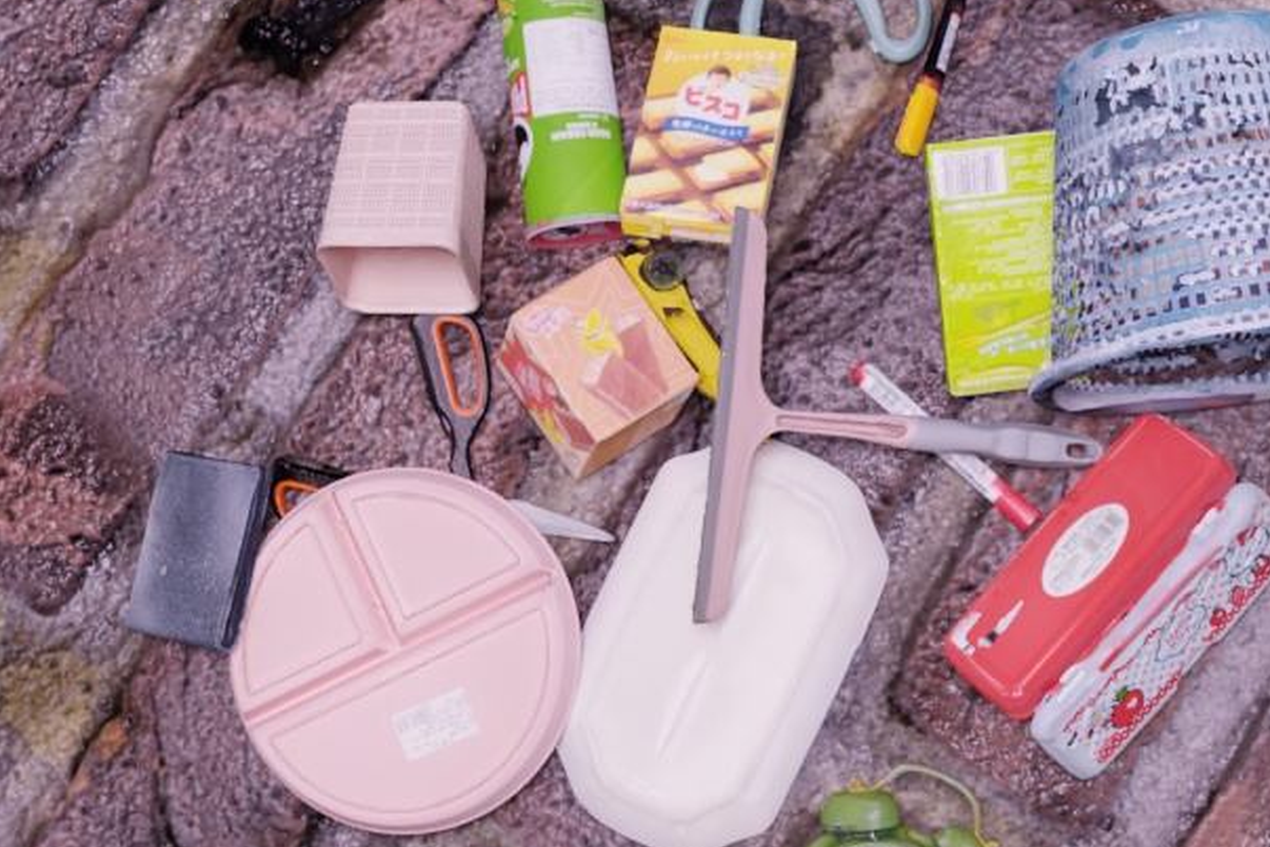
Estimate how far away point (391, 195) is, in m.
1.174
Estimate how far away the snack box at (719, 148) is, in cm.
120.0
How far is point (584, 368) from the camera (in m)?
1.151
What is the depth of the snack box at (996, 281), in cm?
118.9
